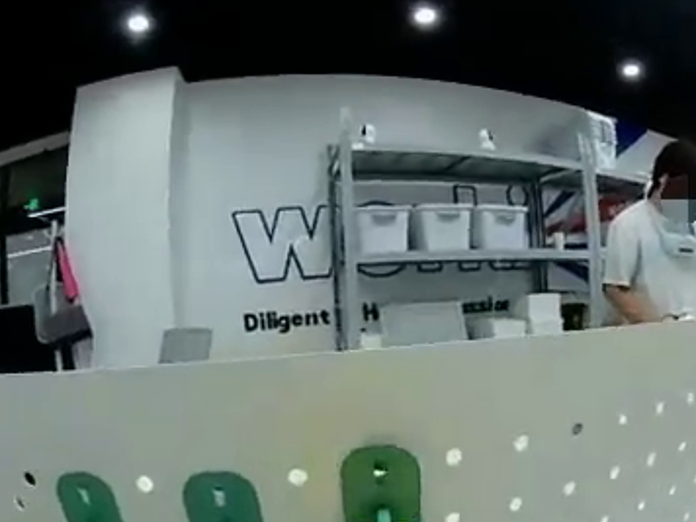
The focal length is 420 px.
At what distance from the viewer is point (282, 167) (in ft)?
8.42

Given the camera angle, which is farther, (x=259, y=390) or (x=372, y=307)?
(x=372, y=307)

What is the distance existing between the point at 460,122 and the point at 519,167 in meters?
0.65

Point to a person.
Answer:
(669, 245)

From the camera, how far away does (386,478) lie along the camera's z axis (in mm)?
113

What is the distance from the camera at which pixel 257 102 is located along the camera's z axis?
8.449 ft

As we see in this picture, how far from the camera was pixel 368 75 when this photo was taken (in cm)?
271.5

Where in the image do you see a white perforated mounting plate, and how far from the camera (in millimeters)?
(620, 460), 131 millimeters

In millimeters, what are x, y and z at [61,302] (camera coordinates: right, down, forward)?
(-1619, 154, 1922)

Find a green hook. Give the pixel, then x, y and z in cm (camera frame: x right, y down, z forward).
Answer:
[380, 485], at (0.9, 6.8, 11.3)

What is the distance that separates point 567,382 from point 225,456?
0.390 feet

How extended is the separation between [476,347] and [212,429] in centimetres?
8.6

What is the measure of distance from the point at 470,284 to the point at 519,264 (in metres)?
0.42

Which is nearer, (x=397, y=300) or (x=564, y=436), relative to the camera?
(x=564, y=436)

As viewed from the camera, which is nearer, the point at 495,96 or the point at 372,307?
the point at 372,307

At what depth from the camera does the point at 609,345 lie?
0.429ft

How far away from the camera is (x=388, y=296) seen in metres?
2.60

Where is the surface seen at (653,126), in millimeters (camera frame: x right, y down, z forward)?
(3036, -1547, 3223)

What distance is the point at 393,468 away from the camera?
0.373 feet

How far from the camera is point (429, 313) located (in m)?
2.14
